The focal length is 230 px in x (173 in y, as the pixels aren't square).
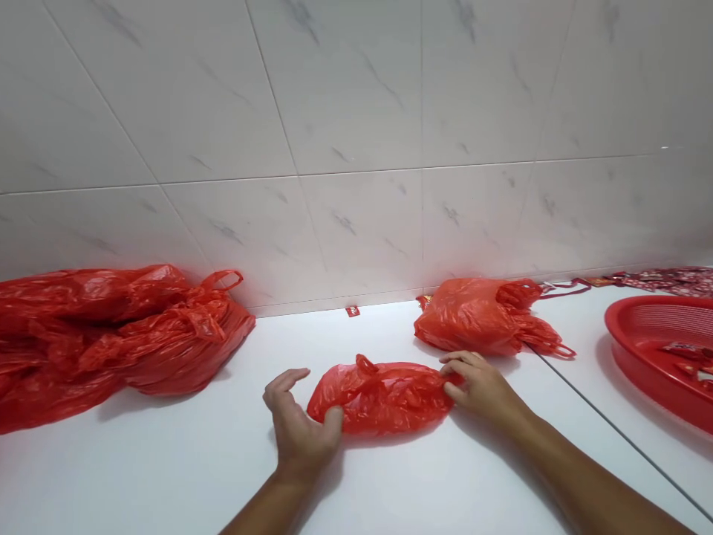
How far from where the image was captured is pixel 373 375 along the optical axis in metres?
0.34

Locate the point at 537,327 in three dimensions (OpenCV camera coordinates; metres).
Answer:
(0.378, 0.166, 0.439)

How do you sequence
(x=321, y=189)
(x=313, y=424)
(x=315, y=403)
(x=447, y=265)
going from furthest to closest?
(x=447, y=265) → (x=321, y=189) → (x=315, y=403) → (x=313, y=424)

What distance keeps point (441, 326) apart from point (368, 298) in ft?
0.97

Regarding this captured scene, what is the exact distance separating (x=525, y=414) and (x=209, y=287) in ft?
2.18

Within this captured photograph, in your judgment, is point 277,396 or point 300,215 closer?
point 277,396

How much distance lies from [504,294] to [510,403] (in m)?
0.29

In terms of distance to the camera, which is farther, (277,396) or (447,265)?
(447,265)

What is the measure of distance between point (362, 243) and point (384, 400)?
0.41 metres

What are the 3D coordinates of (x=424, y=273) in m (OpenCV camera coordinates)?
(0.194, 0.022, 0.637)

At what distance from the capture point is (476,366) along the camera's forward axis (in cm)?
32.4

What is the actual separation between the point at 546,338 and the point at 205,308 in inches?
26.63

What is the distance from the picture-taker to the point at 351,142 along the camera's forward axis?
1.443 ft

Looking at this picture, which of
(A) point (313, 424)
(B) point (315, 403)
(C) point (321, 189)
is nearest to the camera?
(A) point (313, 424)

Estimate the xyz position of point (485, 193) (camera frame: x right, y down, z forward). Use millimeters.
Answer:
(298, -226, 500)

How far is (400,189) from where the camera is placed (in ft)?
1.62

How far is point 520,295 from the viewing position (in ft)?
1.61

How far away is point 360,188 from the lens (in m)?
0.49

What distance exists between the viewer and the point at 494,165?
0.47m

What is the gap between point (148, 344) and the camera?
438 millimetres

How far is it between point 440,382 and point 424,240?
39.8 centimetres

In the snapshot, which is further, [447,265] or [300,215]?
[447,265]

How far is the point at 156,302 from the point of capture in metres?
0.55
